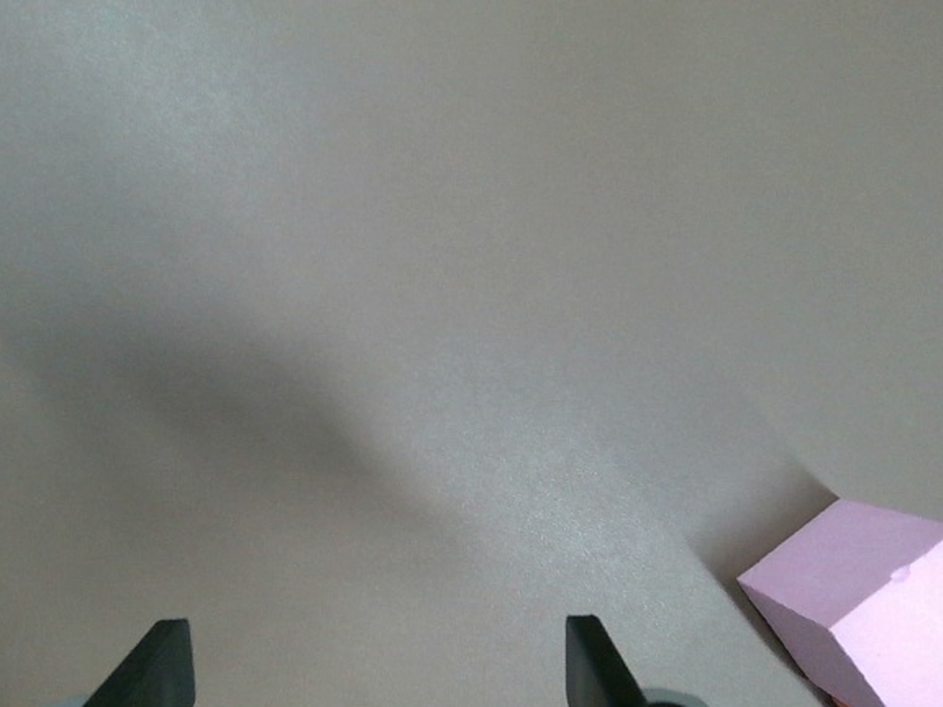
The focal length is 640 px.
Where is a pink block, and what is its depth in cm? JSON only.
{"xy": [850, 591], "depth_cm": 23.1}
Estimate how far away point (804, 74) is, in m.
0.288
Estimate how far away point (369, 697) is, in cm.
27.0
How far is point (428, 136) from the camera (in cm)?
27.8
